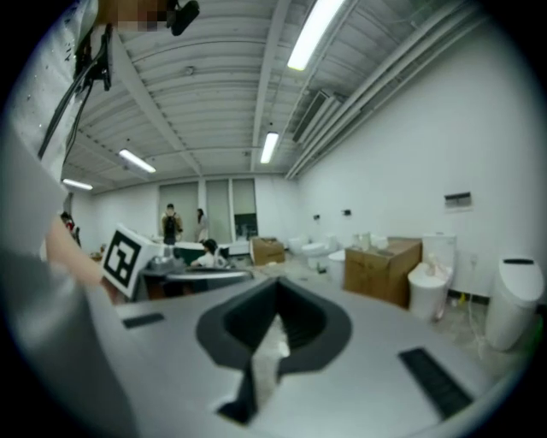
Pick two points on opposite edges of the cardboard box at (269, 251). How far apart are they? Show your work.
Physical span ~ 83.3 cm
Opposite edges: (250, 251), (284, 251)
Apparent span = 284 - 250 = 34 px
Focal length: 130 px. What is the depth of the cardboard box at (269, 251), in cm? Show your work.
Depth = focal length * physical span / apparent span = 130 * 83.3 / 34 = 318.5 cm
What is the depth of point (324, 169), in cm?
293.0
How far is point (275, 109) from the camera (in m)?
1.91
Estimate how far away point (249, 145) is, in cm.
296.8
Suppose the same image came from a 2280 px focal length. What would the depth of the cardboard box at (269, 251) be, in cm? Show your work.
Depth = focal length * physical span / apparent span = 2280 * 83.3 / 34 = 5586.0 cm
